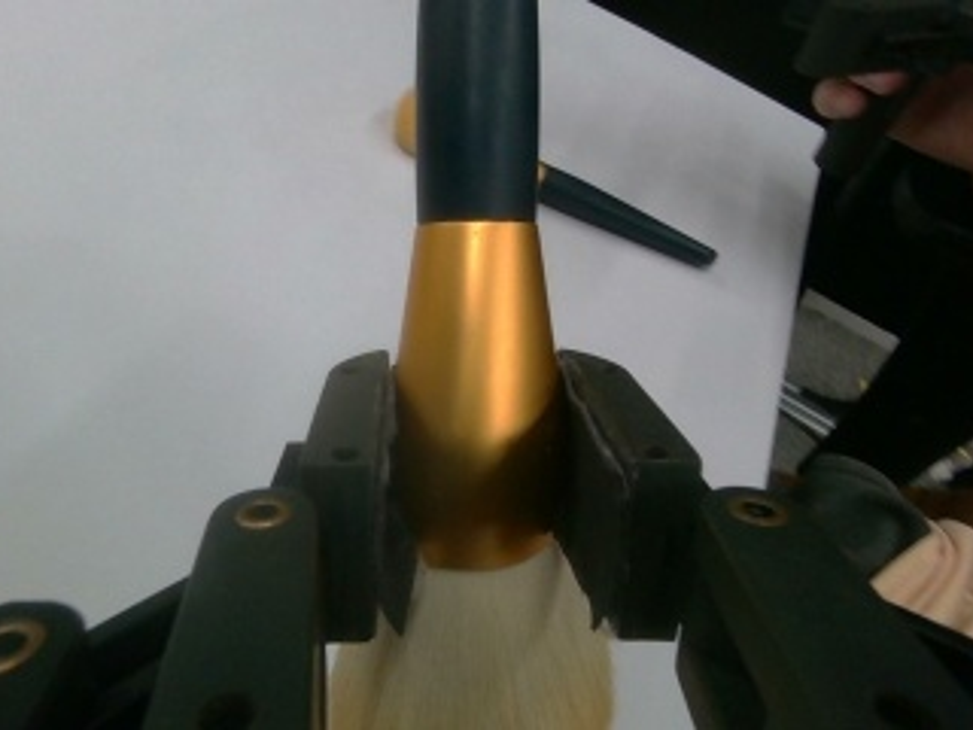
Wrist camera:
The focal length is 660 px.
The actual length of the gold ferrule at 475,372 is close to 41 mm.
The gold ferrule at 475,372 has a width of 20 mm.
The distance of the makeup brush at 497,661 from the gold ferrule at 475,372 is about 35 mm.
